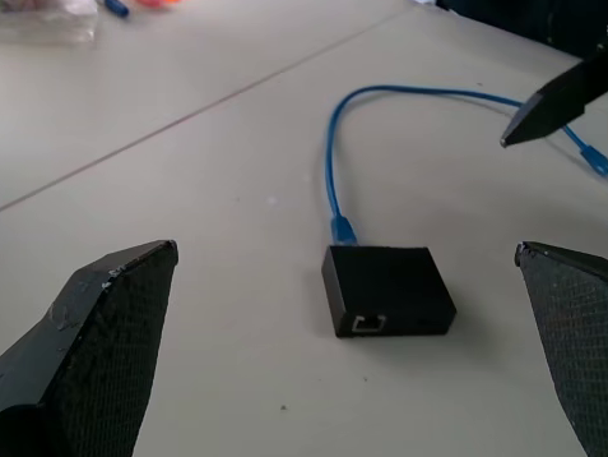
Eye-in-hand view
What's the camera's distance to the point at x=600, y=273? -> approximately 7.7 centimetres
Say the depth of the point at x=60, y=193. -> approximately 25.2 centimetres
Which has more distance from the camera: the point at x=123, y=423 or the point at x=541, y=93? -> the point at x=541, y=93
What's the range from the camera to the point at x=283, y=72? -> approximately 40.4 centimetres
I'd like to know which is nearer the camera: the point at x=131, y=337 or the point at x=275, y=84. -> the point at x=131, y=337
